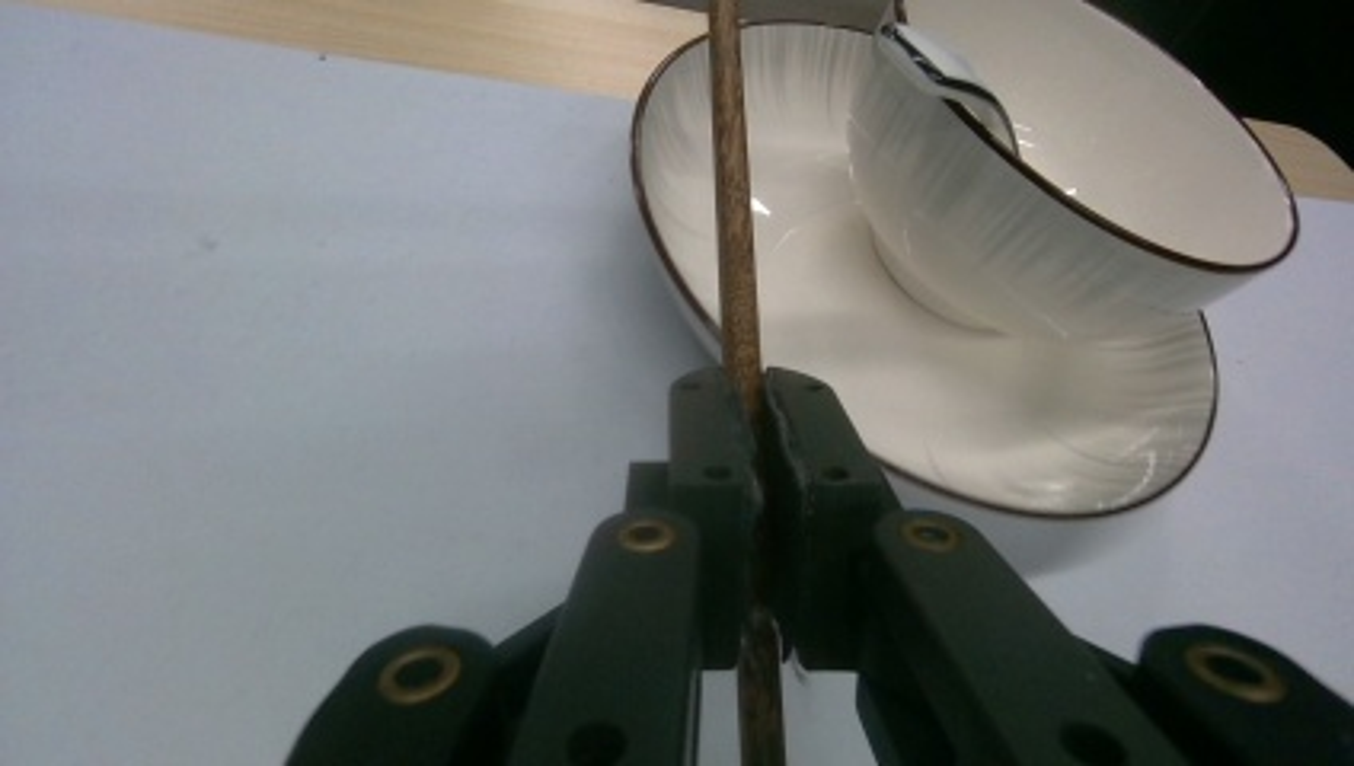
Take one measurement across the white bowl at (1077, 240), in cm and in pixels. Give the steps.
Physical span ≈ 11.4 cm
Edges: (854, 170), (1275, 170)
Span in the image = 1275 − 854 = 421 px
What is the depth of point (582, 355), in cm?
17.5
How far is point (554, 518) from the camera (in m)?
0.150
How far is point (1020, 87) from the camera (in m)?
0.208
